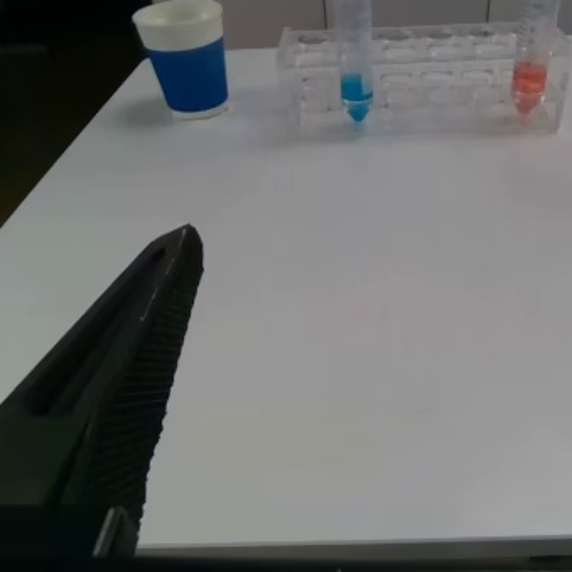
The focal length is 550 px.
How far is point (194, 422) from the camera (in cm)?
26.2
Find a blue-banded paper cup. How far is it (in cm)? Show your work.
Pixel: (178, 24)
Edges: (177, 1), (184, 117)
Size in pixels = √((184 − 177)² + (117 − 1)²) = 116 px
Actual size ≈ 10.5 cm
Depth = focal length × actual size / size in pixels = 550 × 10.5 / 116 = 49.8 cm
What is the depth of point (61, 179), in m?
0.447
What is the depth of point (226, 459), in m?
0.246
